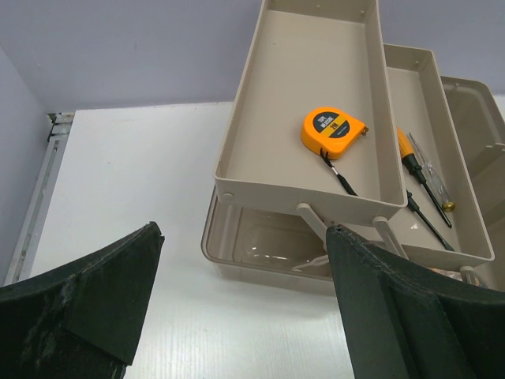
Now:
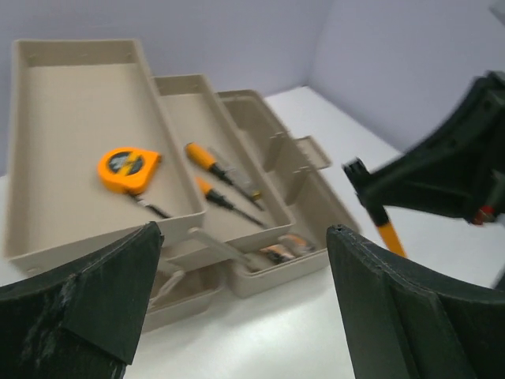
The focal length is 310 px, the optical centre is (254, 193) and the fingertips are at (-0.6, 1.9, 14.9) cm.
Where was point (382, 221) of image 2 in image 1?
out of view
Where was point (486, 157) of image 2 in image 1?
out of view
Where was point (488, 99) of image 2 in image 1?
out of view
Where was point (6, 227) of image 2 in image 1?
[222, 149]
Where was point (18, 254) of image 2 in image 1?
[220, 176]
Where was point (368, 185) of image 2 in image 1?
out of view
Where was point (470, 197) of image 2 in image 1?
out of view
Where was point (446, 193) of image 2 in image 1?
out of view
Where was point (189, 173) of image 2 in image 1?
[398, 156]
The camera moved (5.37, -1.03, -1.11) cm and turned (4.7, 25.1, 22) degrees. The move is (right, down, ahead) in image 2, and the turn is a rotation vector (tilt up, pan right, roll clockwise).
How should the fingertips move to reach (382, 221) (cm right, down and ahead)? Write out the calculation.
Match in image 1: out of view, so can't triangulate
Depth: about 29.4 cm
Right of the camera = (x - centre x) * depth / focal length = (382 - 254) * 29.4 / 310 = 12.1 cm
Down from the camera = (y - centre y) * depth / focal length = (221 - 193) * 29.4 / 310 = 2.7 cm
Offset = (right, down, depth) - fingertips = (12.1, 2.7, 29.4) - (-0.6, 1.9, 14.9) = (12.7, 0.8, 14.5) cm
Between the fingers? no
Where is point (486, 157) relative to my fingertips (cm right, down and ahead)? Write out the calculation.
Match in image 1: out of view, so can't triangulate
Depth: about 21.5 cm
Right of the camera: about 16.3 cm
Down from the camera: about -2.5 cm
Offset = (right, down, depth) - fingertips = (16.3, -2.5, 21.5) - (-0.6, 1.9, 14.9) = (16.9, -4.4, 6.6) cm
Between the fingers? no
